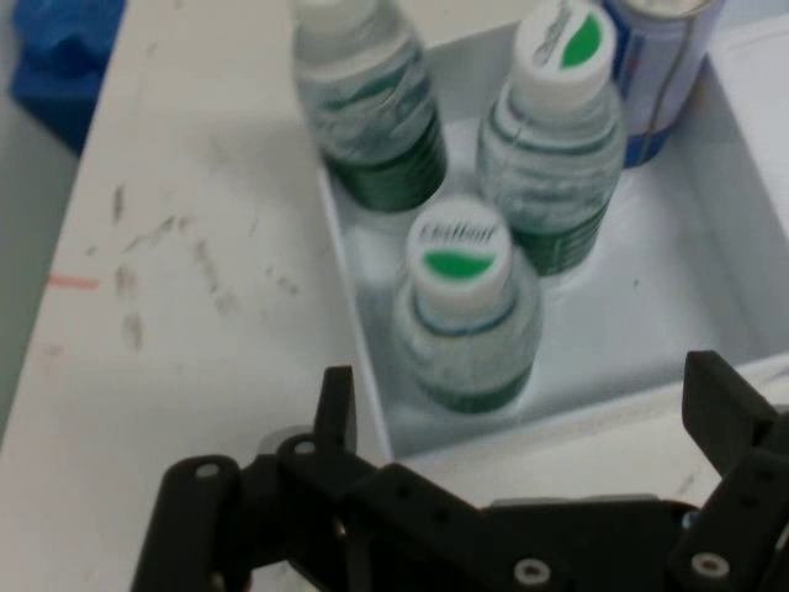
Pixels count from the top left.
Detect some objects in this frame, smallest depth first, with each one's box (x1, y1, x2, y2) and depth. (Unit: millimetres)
- clear plastic water bottle: [393, 197, 542, 413], 246 mm
- clear plastic water bottle: [478, 0, 626, 276], 271 mm
- clear plastic water bottle: [291, 0, 446, 212], 299 mm
- blue beverage can: [603, 0, 726, 166], 317 mm
- white box: [321, 26, 789, 459], 407 mm
- blue plastic object: [10, 0, 125, 154], 588 mm

